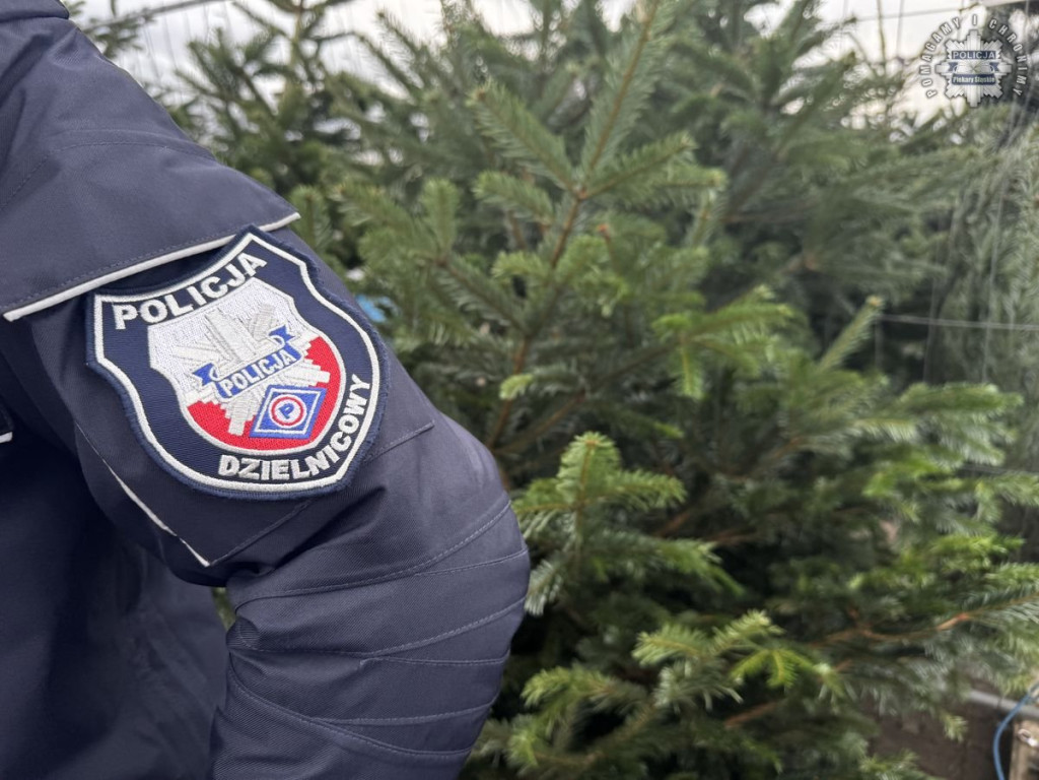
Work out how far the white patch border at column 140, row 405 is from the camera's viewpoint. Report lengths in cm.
About 38.1cm.
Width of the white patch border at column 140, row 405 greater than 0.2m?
No.
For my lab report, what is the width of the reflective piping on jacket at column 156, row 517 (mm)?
About 3mm.
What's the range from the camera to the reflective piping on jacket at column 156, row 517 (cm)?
About 39.9cm.
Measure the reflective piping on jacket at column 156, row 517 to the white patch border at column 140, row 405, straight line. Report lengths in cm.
About 4.6cm.
